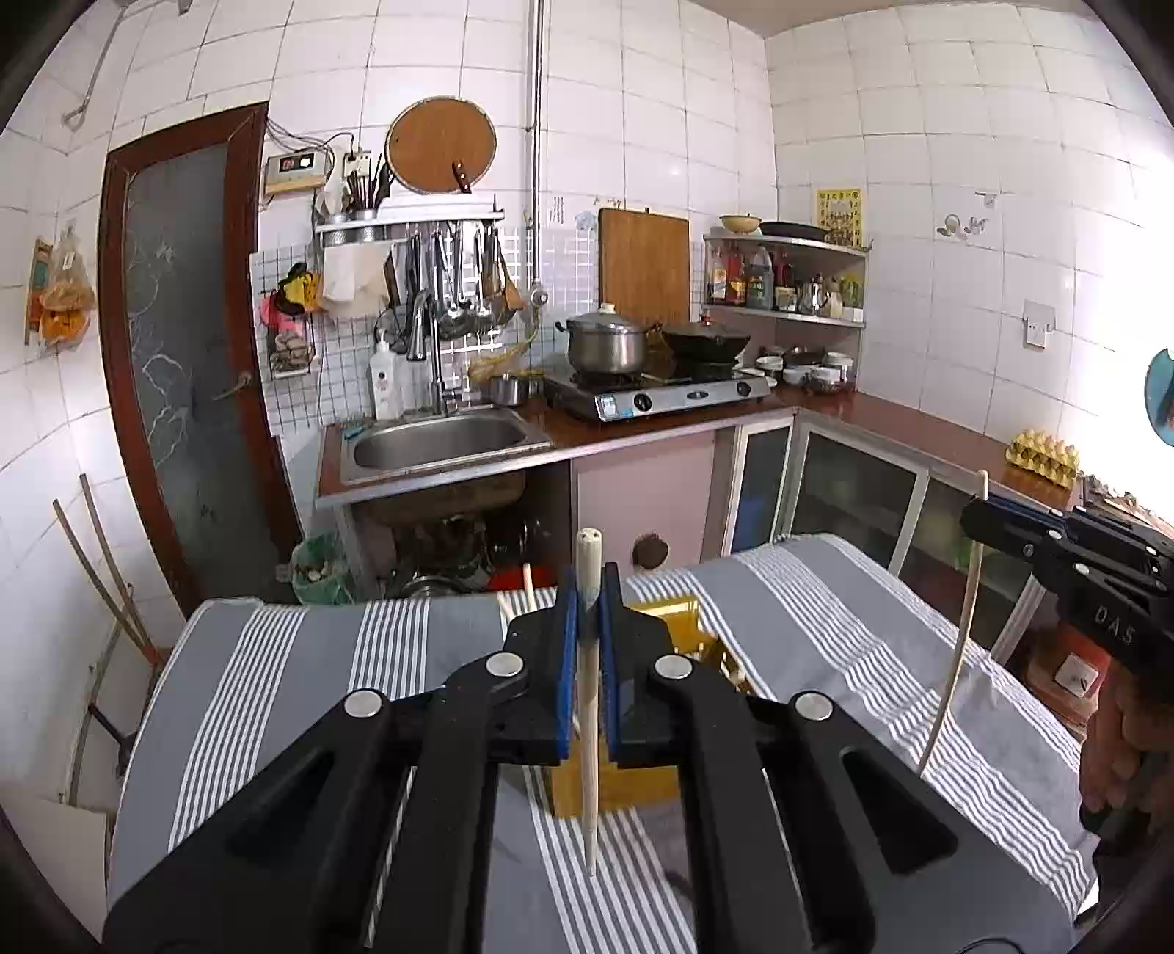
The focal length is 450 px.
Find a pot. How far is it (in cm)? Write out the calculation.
Pixel: (605, 343)
Edge pixels: (569, 339), (646, 339)
Span in the image = 646 - 569 = 77 px
True span: about 22.7 cm
Depth = focal length * true span / span in the image = 450 * 22.7 / 77 = 132.7 cm
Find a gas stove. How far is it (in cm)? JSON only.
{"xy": [670, 385], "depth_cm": 132.6}
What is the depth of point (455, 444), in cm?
115.2
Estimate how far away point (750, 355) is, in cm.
206.5
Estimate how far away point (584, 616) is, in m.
0.11
